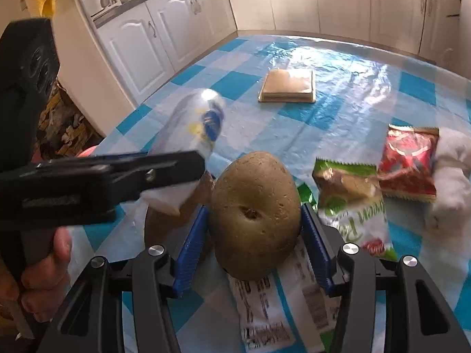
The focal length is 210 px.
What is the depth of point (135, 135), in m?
0.230
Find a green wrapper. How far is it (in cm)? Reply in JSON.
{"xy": [350, 199], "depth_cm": 11.4}
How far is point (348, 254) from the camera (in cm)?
6.9
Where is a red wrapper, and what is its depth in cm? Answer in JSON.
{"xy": [408, 161], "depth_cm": 12.5}
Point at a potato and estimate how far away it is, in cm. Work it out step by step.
Location: (255, 189)
Edges: (209, 219), (300, 213)
Size in pixels = √((300 - 209)² + (219 - 213)²) = 91 px
Real size ≈ 5.0 cm
Distance from the camera = focal length · real size / size in pixels = 210 · 5.0 / 91 = 11.5 cm
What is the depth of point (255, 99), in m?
0.226
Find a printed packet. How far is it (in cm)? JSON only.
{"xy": [279, 315], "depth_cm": 9.0}
